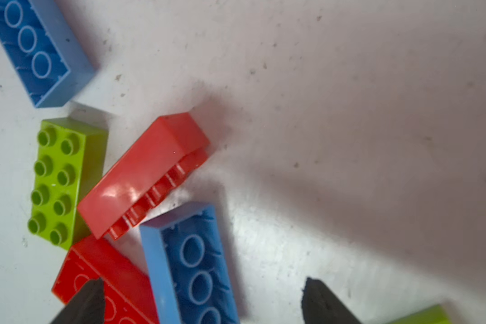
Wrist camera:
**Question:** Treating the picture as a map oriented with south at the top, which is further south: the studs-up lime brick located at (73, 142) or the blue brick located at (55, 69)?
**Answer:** The blue brick.

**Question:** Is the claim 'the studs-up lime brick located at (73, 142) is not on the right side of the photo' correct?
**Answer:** Yes.

